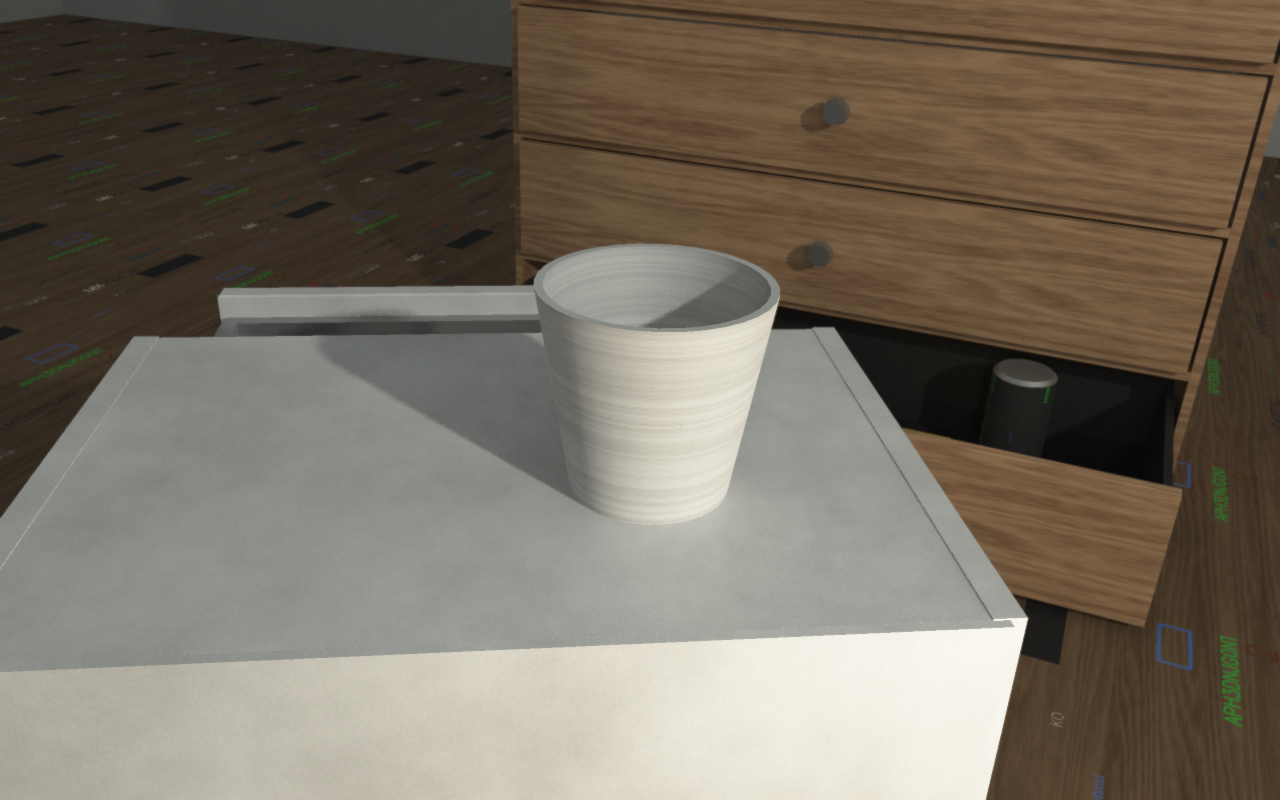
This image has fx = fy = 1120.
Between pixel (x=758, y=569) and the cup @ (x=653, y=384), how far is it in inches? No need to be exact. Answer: 3 inches.
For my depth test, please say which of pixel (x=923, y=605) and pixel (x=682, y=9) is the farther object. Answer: Pixel (x=682, y=9).
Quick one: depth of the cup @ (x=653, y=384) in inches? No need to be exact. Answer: 13 inches.
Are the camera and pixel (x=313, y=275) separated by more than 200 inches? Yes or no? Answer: No.
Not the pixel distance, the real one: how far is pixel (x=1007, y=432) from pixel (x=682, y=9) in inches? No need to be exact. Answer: 22 inches.
